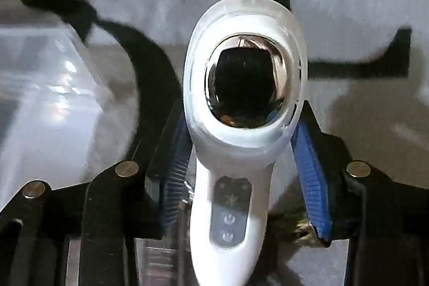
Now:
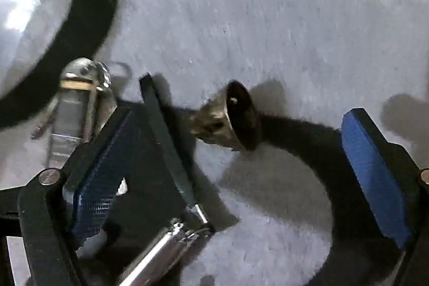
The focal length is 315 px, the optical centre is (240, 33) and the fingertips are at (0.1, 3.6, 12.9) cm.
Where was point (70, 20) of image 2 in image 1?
[140, 132]
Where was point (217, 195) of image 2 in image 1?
[299, 281]
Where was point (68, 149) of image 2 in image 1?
[163, 260]
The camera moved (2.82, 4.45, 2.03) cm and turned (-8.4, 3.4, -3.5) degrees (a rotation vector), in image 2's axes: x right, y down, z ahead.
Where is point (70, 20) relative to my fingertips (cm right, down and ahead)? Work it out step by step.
Match in image 1: (140, 132)
Lens distortion: too large to triangulate
Depth ≈ 19.3 cm
Right of the camera ≈ -11.6 cm
Down from the camera ≈ -0.9 cm
From the fingertips = (right, down, depth) - fingertips = (-11.6, -0.9, 19.3) - (0.1, 3.6, 12.9) = (-11.7, -4.5, 6.4) cm
Would the fingertips close on that exact spot? no
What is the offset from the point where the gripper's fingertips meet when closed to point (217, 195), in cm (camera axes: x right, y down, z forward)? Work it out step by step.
Match in image 1: (299, 281)
Lens distortion: too large to triangulate
Depth ≈ 13.6 cm
Right of the camera ≈ -1.1 cm
Down from the camera ≈ 7.7 cm
From the fingertips = (right, down, depth) - fingertips = (-1.1, 7.7, 13.6) - (0.1, 3.6, 12.9) = (-1.2, 4.1, 0.7) cm
Would the fingertips close on that exact spot? no
